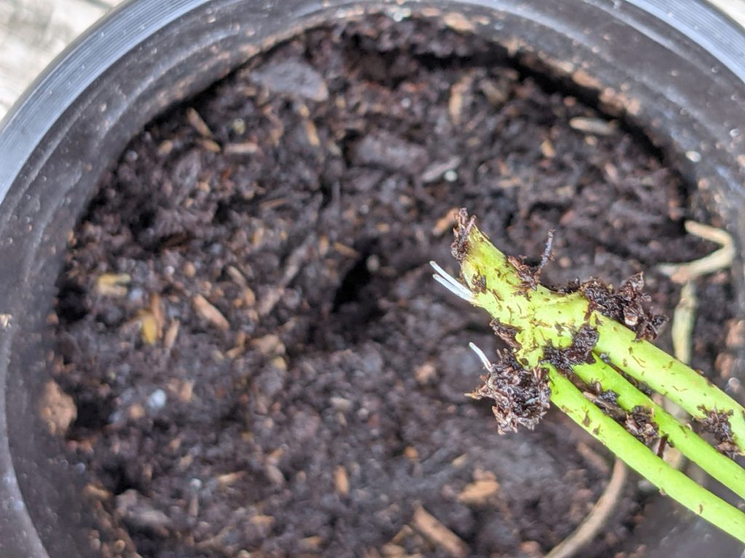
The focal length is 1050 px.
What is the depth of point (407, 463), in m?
0.236
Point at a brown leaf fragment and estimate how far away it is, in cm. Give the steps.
Pixel: (57, 408)
Edges: (51, 380), (63, 434)
Size in the image = sqrt((63 - 51)^2 + (434 - 380)^2) = 55 px
Actual size ≈ 1.1 cm
Depth = focal length * actual size / size in the image = 1050 * 1.1 / 55 = 21.0 cm
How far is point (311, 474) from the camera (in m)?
0.235
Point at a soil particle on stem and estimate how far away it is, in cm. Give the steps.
Pixel: (625, 305)
Edges: (585, 282), (660, 327)
Size in the image = sqrt((660 - 585)^2 + (327 - 282)^2) = 87 px
Actual size ≈ 1.7 cm
Depth = focal length * actual size / size in the image = 1050 * 1.7 / 87 = 20.5 cm
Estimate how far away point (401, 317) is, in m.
0.242
